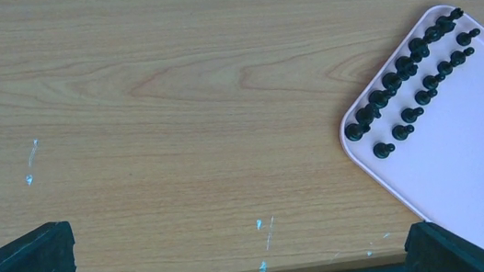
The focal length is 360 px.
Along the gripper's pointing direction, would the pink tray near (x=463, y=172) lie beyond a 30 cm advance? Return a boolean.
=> false
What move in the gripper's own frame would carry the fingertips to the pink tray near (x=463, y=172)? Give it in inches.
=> 8.9 in right / 5.2 in down / 9.1 in forward
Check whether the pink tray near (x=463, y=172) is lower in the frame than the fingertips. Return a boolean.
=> false
